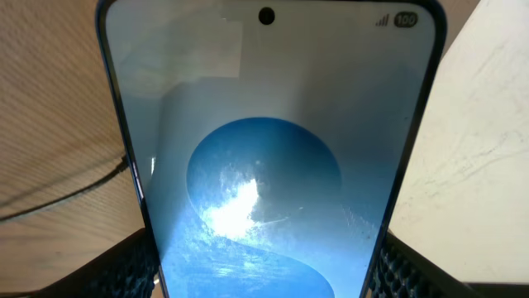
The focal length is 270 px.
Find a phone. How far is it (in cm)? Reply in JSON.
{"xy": [270, 90], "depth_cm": 6.4}
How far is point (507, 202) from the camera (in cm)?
43.7
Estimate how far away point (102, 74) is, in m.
0.154
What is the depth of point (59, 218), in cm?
24.1
